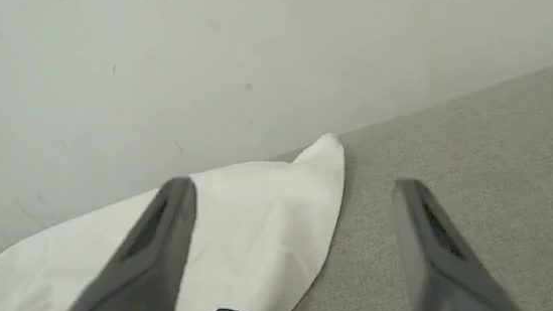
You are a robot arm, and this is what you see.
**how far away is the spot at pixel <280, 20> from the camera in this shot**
58.4cm

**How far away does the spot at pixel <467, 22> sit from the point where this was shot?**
57.1cm

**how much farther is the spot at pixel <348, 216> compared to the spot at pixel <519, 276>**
9.9cm

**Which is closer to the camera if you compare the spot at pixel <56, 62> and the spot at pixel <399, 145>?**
the spot at pixel <399, 145>

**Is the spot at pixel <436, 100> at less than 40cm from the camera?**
no

